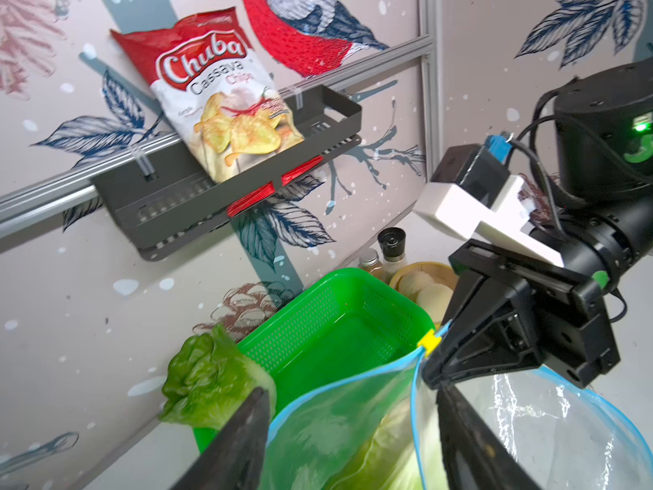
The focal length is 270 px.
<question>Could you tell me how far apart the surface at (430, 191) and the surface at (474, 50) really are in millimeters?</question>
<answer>They're about 728 mm apart.</answer>
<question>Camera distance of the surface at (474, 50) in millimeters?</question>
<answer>Somewhere near 655 mm.</answer>
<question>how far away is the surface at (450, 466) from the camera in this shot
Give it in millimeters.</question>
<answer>Close to 75 mm.</answer>
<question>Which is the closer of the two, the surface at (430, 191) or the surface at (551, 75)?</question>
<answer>Pretty sure it's the surface at (430, 191).</answer>
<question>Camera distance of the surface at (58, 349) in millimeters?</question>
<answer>I'd estimate 482 mm.</answer>
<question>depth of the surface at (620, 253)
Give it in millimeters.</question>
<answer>164 mm.</answer>
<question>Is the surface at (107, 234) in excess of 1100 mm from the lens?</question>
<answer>nope</answer>
